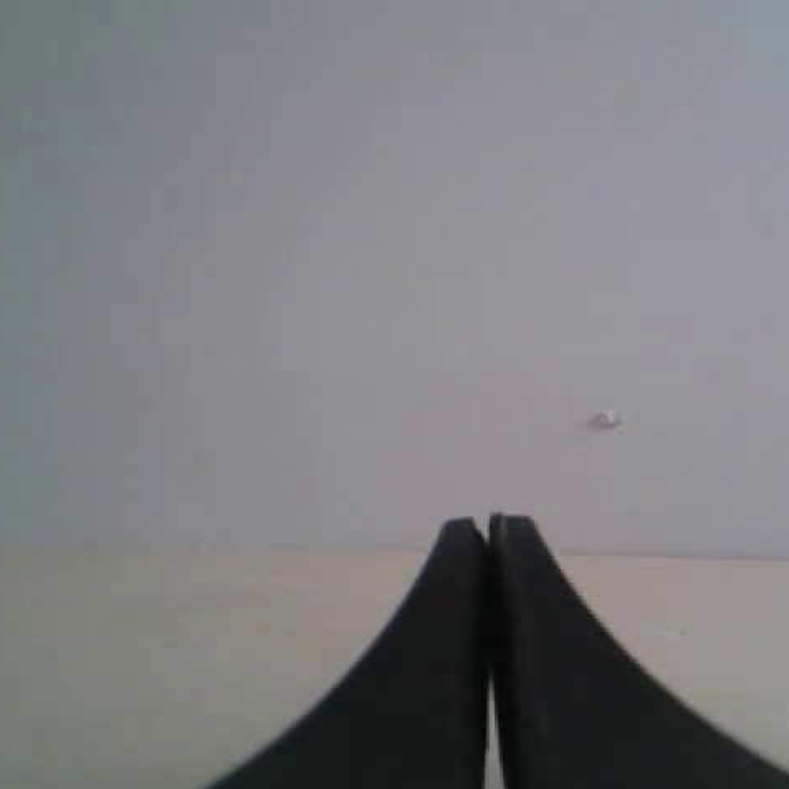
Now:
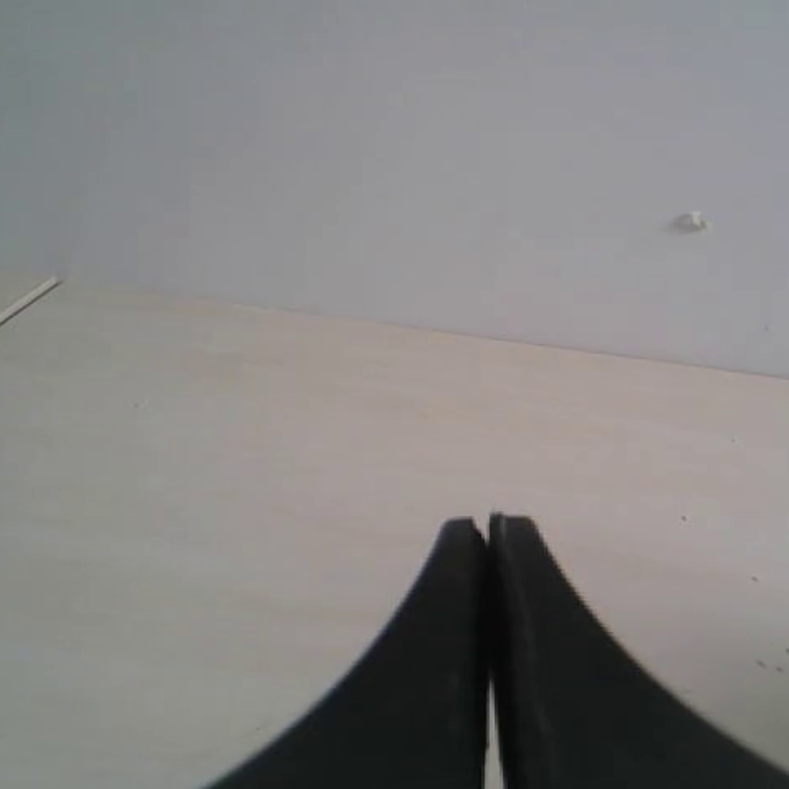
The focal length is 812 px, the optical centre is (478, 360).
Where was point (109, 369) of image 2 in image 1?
[32, 648]
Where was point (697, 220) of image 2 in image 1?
[612, 418]
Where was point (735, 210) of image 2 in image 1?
[645, 408]
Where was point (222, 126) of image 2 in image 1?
[147, 383]
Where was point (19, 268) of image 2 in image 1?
out of view
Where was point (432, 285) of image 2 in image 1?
[366, 510]
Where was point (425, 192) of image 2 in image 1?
[351, 422]
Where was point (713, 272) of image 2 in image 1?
[636, 466]
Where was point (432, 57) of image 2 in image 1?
[345, 301]
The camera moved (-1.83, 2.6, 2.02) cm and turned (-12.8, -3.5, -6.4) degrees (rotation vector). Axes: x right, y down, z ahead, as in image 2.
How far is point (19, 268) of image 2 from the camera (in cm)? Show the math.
Match in image 1: out of view, so can't triangulate
Depth by eye ~ 69.1 cm
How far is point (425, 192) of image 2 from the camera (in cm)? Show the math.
Match in image 1: (351, 422)
Lens distortion: small
Without the rotation = (351, 422) rotated by (12.8, 3.5, 6.4) degrees = (405, 228)
Parallax in y = 228 - 192 = 36 px
Pixels from centre = 228 - 360 = -132 px
Depth = (focal length * move down - pixels from centre * move ahead) / parallax = (812 * 2.6 - (-132) * 2.02) / 36 = (2111.2 - (-266.64)) / 36 = 2377.84 / 36 = 66.1 cm
